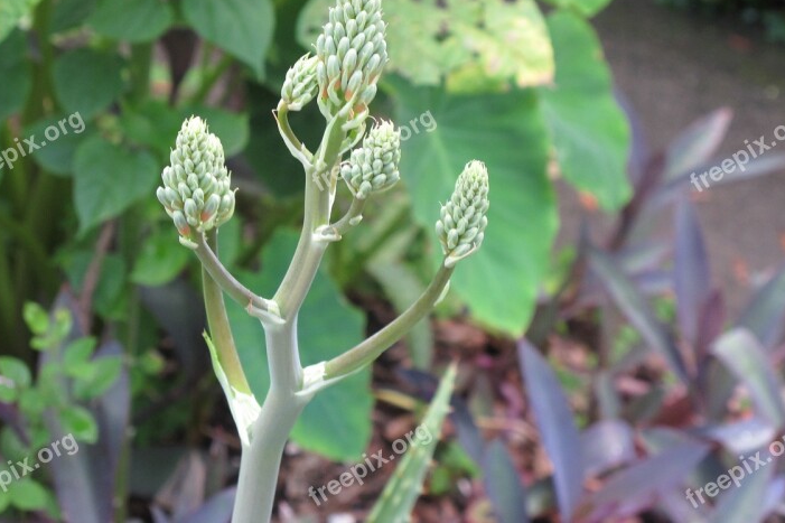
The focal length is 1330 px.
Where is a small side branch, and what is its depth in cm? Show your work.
Location: (386, 333)
Opposite edges: (316, 388), (452, 272)
Span in pixels = √((452 - 316)² + (388 - 272)²) = 179 px
Physical span ≈ 8.8 cm
Depth = focal length · physical span / span in pixels = 1330 · 8.8 / 179 = 65.4 cm
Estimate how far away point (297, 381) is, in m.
0.67
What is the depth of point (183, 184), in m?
0.59
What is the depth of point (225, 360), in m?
0.69
